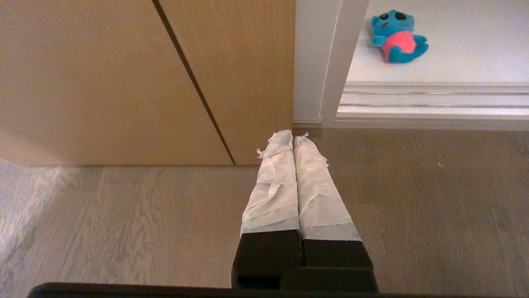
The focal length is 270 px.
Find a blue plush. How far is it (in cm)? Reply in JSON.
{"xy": [405, 46], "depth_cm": 73.4}
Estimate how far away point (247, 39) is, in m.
0.353
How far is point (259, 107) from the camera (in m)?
0.497
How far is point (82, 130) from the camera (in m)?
0.595
